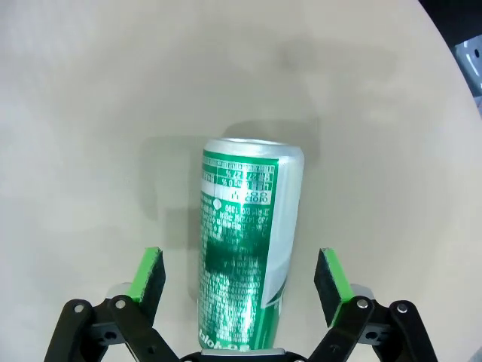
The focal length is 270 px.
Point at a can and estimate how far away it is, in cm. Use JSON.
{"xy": [251, 176], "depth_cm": 11.6}
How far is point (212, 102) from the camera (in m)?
0.15
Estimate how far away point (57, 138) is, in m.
0.15
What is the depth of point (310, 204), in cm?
17.5
